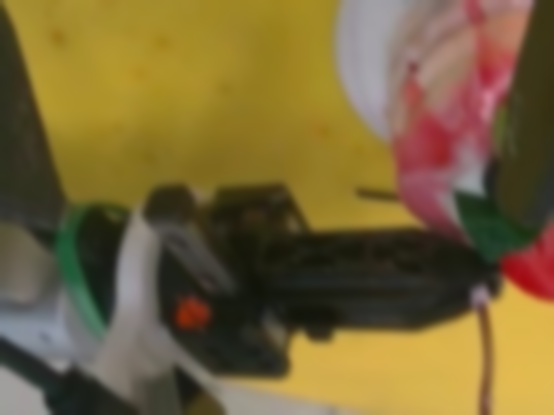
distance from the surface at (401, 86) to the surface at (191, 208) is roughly seven centimetres
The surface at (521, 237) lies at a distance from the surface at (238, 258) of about eight centimetres.
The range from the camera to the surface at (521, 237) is sixteen centimetres.
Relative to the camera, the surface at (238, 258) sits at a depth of twenty centimetres.
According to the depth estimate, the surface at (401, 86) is twenty centimetres from the camera.
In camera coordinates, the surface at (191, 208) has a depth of eighteen centimetres.
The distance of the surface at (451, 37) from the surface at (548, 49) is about eleven centimetres.
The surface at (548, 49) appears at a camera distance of seven centimetres.
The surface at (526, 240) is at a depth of fifteen centimetres.
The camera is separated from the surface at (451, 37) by eighteen centimetres.
